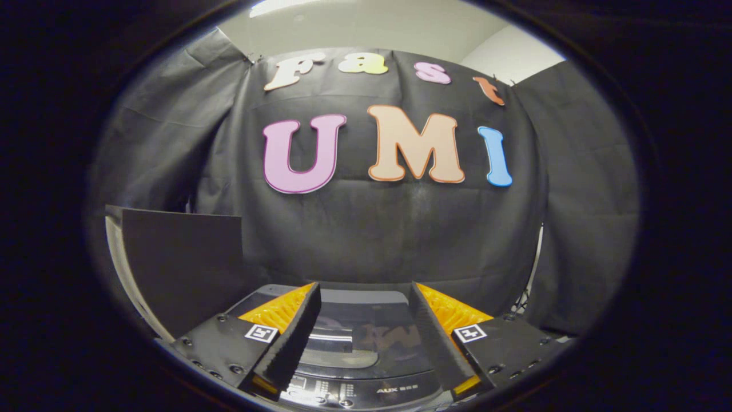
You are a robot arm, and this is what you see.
the point at x=343, y=151 depth (from camera):
0.54 metres.
depth of the point at x=461, y=144:
0.57 metres.
lens-to-point at x=235, y=179 distance:
0.55 metres.
